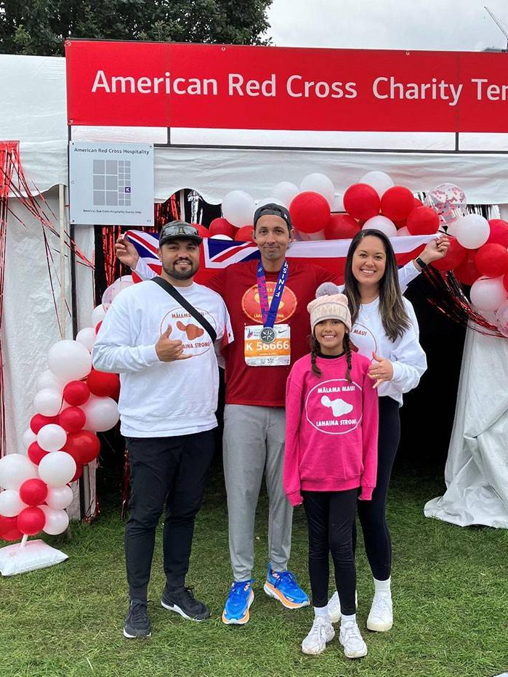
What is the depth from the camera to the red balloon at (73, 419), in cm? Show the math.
Opposite edges: (57, 419), (86, 419)
True size parallel to the image plane ≈ 14.2 cm
Apparent size = 86 − 57 = 29 px
Focal length ≈ 690 px
Distance from the camera = focal length × true size / apparent size = 690 × 14.2 / 29 = 337.9 cm
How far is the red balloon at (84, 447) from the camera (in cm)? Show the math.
Opposite edges: (63, 448), (100, 448)
True size parallel to the image plane ≈ 18.7 cm
Apparent size = 100 − 63 = 37 px
Distance from the camera = focal length × true size / apparent size = 690 × 18.7 / 37 = 348.7 cm
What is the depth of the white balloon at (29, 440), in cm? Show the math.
Opposite edges: (26, 429), (26, 451)
True size parallel to the image plane ≈ 11.6 cm
Apparent size = 451 − 429 = 22 px
Distance from the camera = focal length × true size / apparent size = 690 × 11.6 / 22 = 363.8 cm
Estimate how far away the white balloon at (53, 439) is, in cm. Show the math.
Opposite edges: (36, 437), (67, 437)
True size parallel to the image plane ≈ 15.2 cm
Apparent size = 67 − 36 = 31 px
Distance from the camera = focal length × true size / apparent size = 690 × 15.2 / 31 = 338.3 cm
